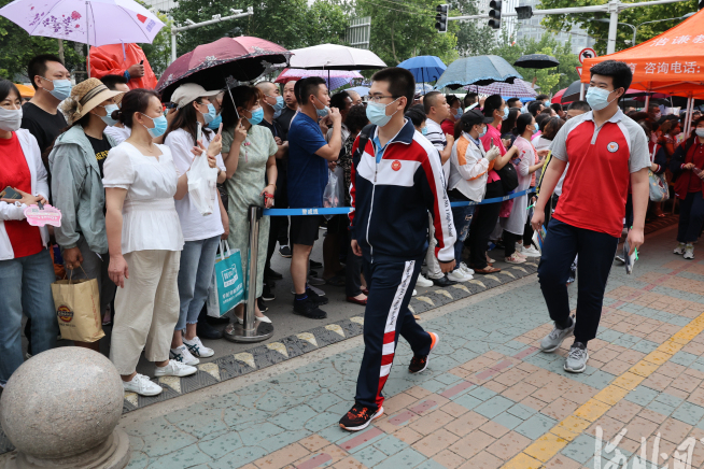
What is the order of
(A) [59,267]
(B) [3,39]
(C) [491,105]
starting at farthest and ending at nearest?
(B) [3,39], (C) [491,105], (A) [59,267]

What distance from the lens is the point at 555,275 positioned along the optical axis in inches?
170

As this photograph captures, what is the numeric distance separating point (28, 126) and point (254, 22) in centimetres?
2985

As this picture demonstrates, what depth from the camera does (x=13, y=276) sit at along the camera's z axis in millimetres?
3400

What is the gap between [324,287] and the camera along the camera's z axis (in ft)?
20.6

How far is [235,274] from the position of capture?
4.50 metres

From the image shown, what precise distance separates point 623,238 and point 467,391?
6.08 meters

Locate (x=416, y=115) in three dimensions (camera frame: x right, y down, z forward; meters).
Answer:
(0.63, -1.16, 5.39)

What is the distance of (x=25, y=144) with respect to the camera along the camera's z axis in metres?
3.52

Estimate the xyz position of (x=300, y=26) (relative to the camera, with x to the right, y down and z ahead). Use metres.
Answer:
(-2.98, -12.14, 32.18)

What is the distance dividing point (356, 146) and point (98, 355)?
202 centimetres

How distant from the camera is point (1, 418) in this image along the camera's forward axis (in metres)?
2.83

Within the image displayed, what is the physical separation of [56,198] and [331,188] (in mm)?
2633

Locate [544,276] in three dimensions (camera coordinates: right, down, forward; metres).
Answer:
(1.52, 0.34, 4.39)

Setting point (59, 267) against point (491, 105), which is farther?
point (491, 105)

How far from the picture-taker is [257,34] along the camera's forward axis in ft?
104

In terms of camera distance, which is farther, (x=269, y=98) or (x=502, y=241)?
(x=502, y=241)

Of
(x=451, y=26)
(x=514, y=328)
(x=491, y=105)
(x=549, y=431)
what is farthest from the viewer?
(x=451, y=26)

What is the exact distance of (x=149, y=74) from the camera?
7.38 meters

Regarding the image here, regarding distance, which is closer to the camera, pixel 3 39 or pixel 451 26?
pixel 3 39

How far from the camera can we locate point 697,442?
3.38 metres

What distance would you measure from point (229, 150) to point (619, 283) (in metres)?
4.91

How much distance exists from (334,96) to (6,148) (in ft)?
11.6
